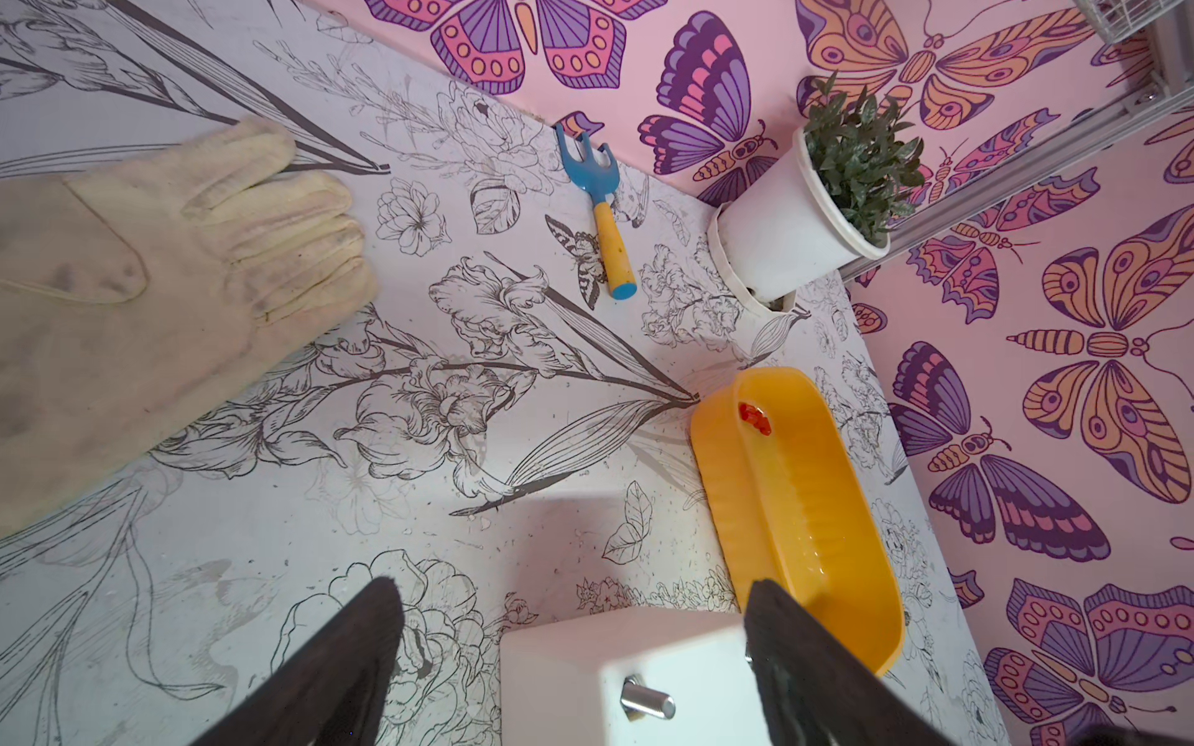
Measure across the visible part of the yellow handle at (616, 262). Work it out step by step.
Actual size ≈ 10.5 cm
Edge pixels: (602, 202), (626, 299)
Size in pixels = √((626 - 602)² + (299 - 202)²) = 100 px
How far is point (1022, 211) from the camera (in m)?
0.627
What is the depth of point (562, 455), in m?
0.320
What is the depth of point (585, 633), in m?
0.229
